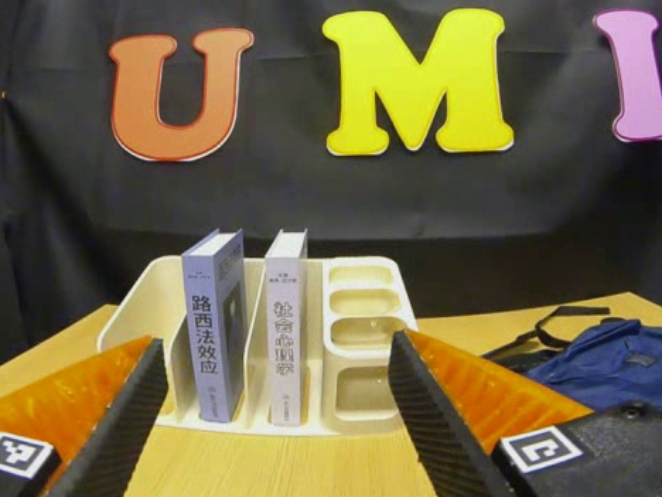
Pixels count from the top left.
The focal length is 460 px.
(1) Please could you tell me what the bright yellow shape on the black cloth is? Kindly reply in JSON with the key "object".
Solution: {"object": "letter M"}
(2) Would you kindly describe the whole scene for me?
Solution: A cream-white organizer stands on a light wooden table, holding two upright books with Chinese writing on their spines. Behind it hangs a black cloth decorated with large colorful letters, and a blue fabric item with a black strap lies to the right. The orange and black fingers of a gripper reach in from both lower sides.
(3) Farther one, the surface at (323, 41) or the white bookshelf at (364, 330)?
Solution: the surface at (323, 41)
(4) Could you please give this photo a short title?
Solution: Two books in a desktop organizer
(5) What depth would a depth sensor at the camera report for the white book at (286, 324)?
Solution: 45.0 cm
